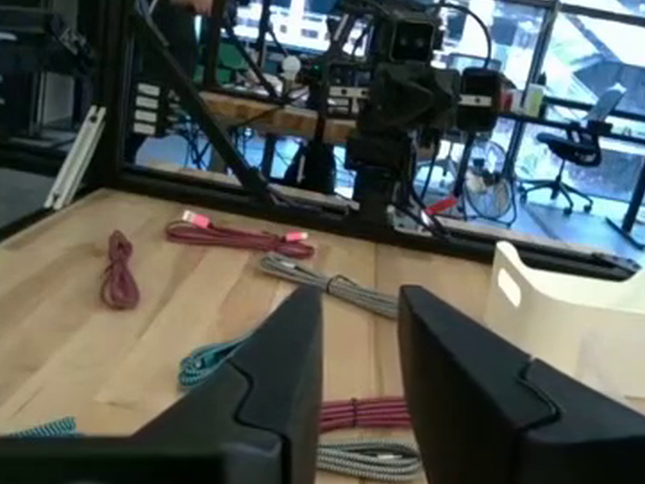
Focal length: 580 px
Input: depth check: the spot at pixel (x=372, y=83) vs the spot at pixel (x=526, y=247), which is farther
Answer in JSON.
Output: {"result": "spot at pixel (x=526, y=247)"}
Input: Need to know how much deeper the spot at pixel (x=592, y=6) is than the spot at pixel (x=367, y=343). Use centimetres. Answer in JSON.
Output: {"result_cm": 364.6}
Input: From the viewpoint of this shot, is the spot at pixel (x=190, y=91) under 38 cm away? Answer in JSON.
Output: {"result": false}
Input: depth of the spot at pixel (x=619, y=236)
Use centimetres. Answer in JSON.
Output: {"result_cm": 394.0}
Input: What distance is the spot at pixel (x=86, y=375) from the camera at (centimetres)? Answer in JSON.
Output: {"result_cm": 39.1}
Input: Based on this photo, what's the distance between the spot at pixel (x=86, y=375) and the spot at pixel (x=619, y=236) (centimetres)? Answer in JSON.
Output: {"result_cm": 415.9}
